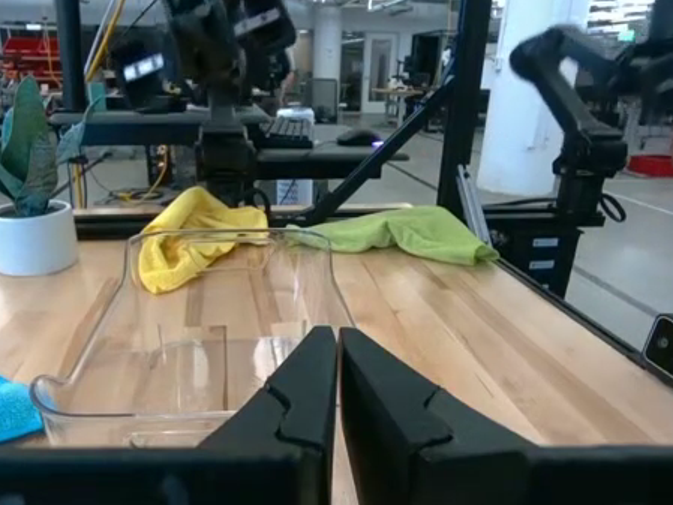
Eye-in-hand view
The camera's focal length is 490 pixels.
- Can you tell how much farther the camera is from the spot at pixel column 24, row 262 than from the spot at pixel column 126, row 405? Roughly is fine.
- About 13 cm
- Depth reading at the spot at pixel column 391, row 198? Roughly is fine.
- About 74 cm
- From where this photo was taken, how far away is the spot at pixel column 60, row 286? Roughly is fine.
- About 40 cm
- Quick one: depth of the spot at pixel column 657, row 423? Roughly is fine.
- About 32 cm
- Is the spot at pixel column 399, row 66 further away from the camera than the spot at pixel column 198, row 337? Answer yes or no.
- Yes
